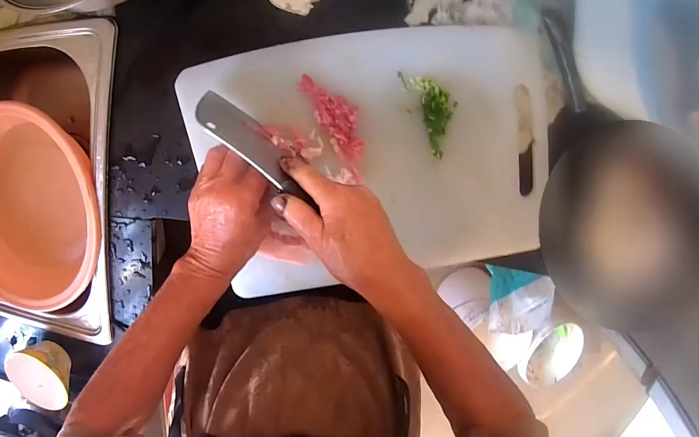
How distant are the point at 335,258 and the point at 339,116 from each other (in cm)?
16.6

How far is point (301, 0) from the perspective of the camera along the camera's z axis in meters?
0.373

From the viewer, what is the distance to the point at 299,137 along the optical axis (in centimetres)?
40.9

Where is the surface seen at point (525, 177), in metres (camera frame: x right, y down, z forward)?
(0.239, -0.060, 0.469)

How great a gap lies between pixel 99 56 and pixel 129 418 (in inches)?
15.97

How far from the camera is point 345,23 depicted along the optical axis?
0.391m

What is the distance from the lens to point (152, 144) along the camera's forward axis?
1.311ft

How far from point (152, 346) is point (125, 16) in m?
0.370

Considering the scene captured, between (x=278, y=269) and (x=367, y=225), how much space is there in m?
0.191

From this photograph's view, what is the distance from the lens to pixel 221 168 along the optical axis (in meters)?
0.347

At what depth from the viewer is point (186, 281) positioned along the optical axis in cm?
33.7

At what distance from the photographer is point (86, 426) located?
233 millimetres

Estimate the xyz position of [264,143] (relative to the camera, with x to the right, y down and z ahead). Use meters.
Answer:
(-0.084, -0.078, 0.376)

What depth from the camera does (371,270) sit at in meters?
0.312

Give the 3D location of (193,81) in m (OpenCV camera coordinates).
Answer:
(-0.162, -0.158, 0.377)

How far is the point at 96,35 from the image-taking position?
338 millimetres
